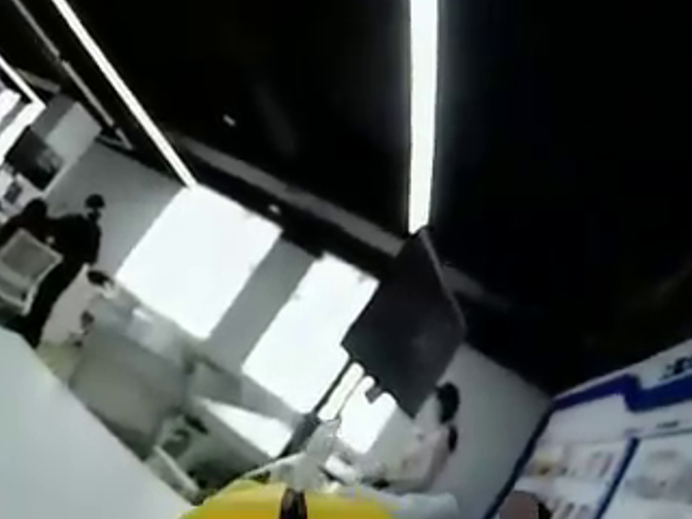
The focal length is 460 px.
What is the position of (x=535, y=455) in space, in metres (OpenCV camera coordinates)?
(1.866, 1.843, 3.872)

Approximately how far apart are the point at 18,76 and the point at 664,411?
8.27 metres

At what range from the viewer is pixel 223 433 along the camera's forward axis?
2.23 metres

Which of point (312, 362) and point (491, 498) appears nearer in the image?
point (491, 498)

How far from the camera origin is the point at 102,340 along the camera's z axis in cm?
155.2

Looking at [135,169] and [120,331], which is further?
[135,169]

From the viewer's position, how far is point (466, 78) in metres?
2.34

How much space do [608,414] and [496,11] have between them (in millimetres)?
2780

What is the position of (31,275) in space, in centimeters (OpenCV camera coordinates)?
(-216.9, 9.7, 264.2)

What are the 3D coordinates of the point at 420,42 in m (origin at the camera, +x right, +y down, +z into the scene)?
(0.320, -0.881, 1.706)

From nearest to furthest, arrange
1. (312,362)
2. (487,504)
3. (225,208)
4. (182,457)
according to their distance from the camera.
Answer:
(182,457)
(487,504)
(312,362)
(225,208)

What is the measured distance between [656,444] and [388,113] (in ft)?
8.63

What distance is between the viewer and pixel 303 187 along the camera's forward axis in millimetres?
4626

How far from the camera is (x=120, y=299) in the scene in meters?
4.46

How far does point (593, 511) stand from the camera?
2.12 meters

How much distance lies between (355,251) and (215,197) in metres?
2.04

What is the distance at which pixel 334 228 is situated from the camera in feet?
15.69

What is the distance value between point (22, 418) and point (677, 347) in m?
3.25

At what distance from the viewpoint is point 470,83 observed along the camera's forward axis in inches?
92.37

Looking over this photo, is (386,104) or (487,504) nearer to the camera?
(386,104)

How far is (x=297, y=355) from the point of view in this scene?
193.52 inches

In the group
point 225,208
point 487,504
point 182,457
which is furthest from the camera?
point 225,208

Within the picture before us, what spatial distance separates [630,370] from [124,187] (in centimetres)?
612.3
